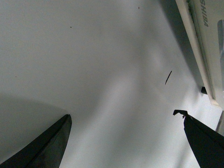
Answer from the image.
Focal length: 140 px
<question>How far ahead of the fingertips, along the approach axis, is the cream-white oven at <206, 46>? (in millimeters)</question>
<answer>About 75 millimeters.</answer>
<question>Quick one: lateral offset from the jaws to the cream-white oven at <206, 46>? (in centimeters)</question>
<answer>9.5 centimeters right.</answer>
